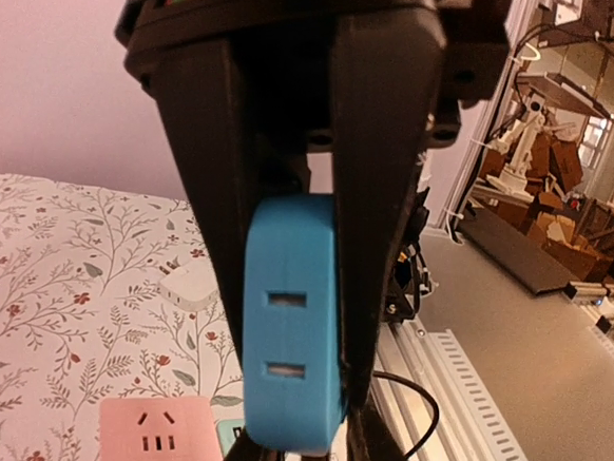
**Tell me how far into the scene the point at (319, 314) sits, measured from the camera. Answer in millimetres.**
Depth: 61 mm.

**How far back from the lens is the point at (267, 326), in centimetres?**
Its depth is about 6.2 cm.

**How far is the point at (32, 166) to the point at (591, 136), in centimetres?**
Straight line: 525.9 cm.

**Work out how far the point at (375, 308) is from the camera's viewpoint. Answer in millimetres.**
About 64 mm from the camera.

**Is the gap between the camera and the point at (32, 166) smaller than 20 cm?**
No.

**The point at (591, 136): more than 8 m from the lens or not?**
No.

